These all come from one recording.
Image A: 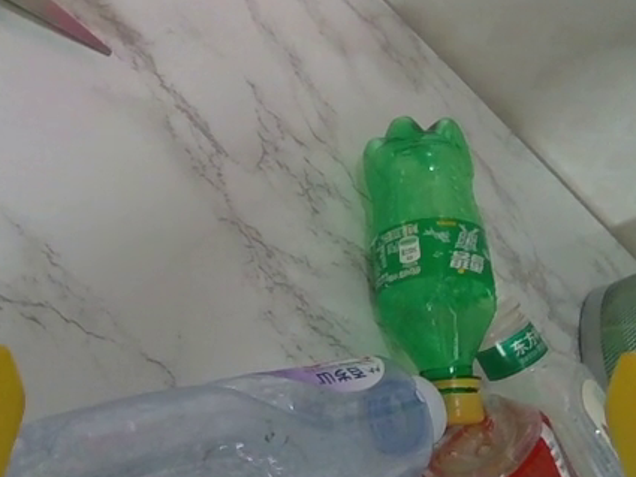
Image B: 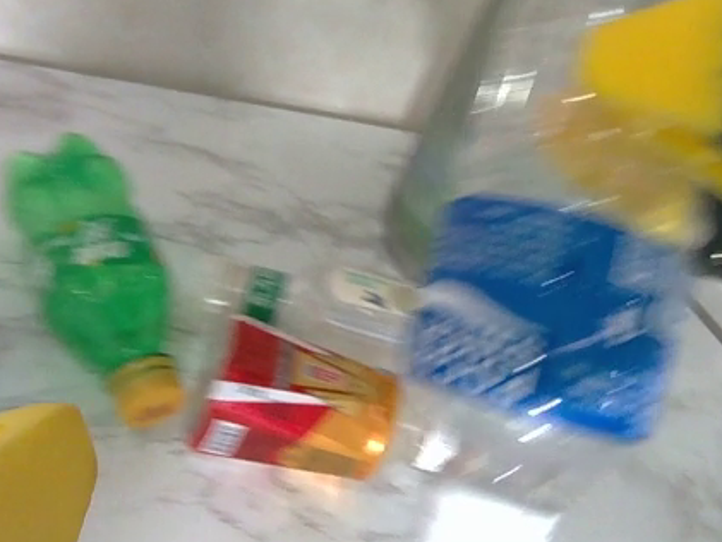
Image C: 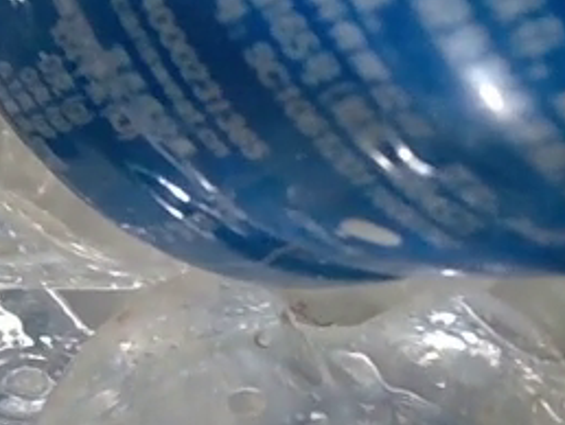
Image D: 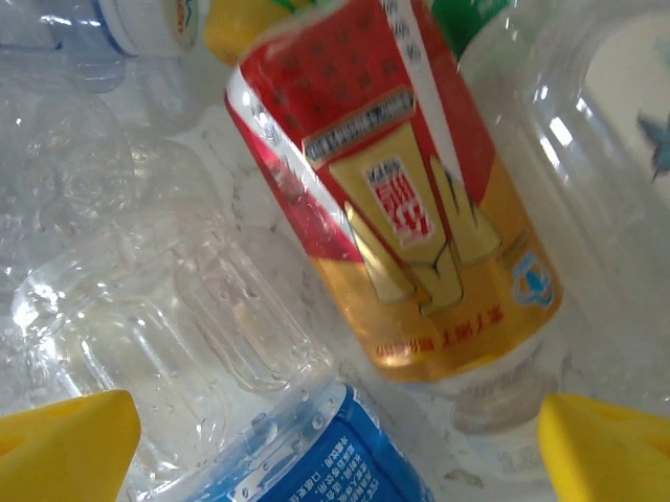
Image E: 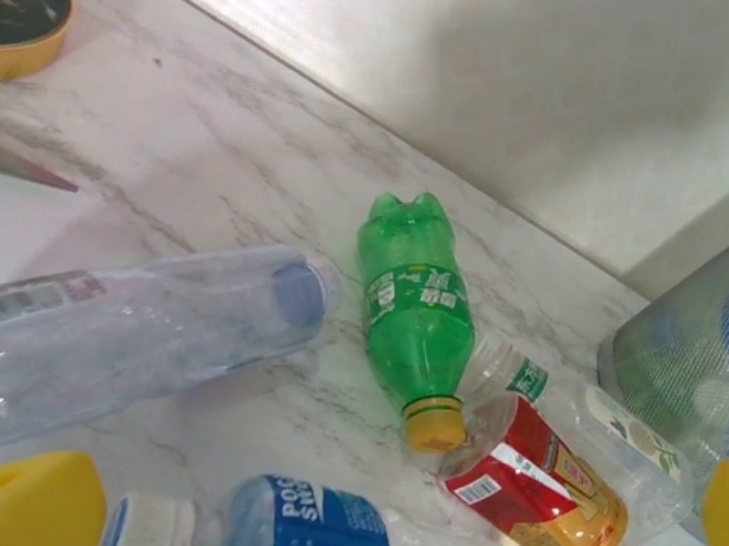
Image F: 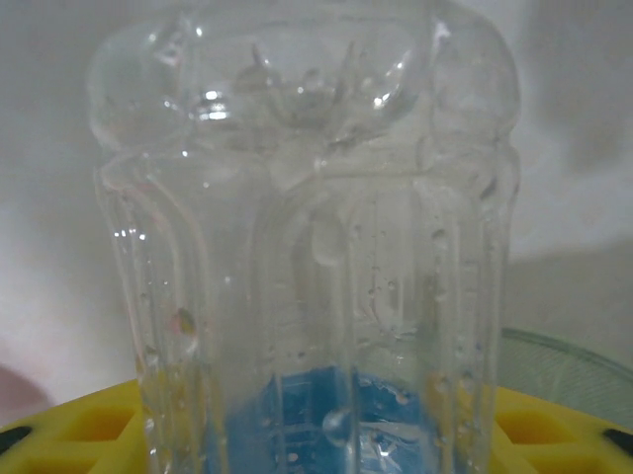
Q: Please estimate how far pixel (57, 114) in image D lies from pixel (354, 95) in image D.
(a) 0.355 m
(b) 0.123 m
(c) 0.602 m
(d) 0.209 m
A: (b) 0.123 m
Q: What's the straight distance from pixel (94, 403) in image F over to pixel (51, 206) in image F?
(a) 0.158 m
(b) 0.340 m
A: (b) 0.340 m
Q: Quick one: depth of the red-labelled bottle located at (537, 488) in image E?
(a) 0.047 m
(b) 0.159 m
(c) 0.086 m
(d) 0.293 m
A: (d) 0.293 m
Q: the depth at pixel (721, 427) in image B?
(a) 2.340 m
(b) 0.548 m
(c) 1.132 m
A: (b) 0.548 m
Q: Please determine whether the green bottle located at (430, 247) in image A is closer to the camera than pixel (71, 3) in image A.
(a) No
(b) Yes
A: (a) No
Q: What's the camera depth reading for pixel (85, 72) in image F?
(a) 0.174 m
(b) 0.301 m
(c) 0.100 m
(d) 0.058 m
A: (b) 0.301 m
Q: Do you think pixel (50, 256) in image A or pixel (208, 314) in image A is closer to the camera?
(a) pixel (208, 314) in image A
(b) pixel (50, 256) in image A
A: (b) pixel (50, 256) in image A
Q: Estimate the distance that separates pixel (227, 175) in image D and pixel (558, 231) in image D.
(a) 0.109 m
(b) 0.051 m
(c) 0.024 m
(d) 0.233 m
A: (a) 0.109 m
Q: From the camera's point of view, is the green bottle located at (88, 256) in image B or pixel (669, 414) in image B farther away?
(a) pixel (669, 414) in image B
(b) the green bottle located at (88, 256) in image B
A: (a) pixel (669, 414) in image B
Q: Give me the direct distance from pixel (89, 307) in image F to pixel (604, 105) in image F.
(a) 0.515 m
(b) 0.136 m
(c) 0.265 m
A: (a) 0.515 m
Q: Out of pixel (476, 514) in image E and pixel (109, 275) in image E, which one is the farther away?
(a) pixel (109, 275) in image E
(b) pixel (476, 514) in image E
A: (b) pixel (476, 514) in image E
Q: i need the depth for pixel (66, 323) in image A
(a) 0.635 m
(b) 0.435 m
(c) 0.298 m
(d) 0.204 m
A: (d) 0.204 m
